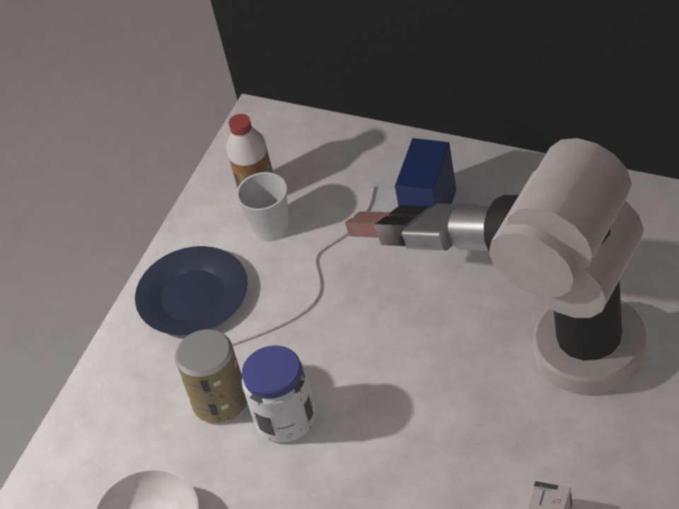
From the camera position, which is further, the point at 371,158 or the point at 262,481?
the point at 371,158

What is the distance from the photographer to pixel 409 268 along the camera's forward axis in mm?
2461

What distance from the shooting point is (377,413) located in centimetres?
231.2

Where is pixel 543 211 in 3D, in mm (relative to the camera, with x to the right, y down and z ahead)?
(231, -48, 2058)

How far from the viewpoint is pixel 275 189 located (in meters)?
2.522

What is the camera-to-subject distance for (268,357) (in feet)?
7.411

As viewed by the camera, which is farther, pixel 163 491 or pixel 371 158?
pixel 371 158

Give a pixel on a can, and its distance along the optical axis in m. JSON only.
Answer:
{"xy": [211, 376], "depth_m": 2.261}

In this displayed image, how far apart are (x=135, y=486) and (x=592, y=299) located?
615 mm

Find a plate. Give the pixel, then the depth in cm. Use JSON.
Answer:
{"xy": [191, 290], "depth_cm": 248.9}

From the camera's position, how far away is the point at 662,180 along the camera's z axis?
2495 mm

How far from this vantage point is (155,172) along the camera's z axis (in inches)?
143.98

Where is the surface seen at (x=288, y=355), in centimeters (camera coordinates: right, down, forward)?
(-6.4, 12.6, 225.6)

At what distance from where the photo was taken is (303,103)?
2.693 metres

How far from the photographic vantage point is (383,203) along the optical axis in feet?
8.350

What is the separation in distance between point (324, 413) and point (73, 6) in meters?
1.957

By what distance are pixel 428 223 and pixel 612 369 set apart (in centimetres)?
29.2

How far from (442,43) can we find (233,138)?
1.033 ft

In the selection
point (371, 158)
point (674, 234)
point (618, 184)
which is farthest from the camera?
point (371, 158)
